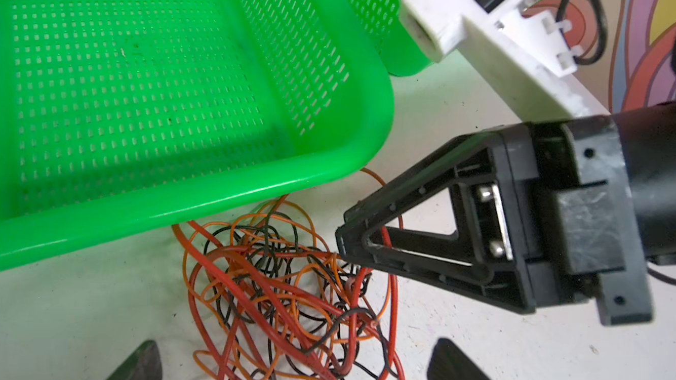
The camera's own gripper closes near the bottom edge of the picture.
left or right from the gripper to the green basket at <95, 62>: Left
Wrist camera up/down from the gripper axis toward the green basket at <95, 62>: Up
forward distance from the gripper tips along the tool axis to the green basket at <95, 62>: 21 cm
